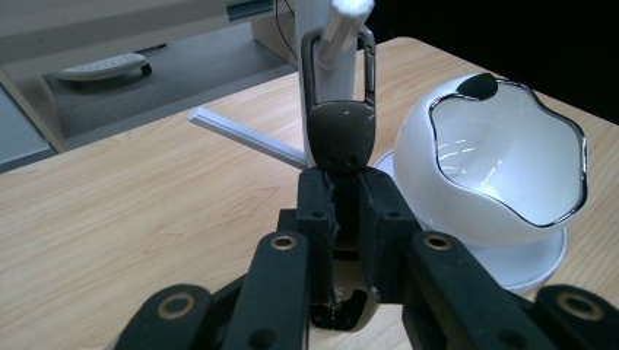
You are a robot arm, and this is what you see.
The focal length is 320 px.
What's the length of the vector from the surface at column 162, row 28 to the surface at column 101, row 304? about 55.3 inches
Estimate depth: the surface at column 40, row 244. about 10.9 inches
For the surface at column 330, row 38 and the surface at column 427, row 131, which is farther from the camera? the surface at column 427, row 131
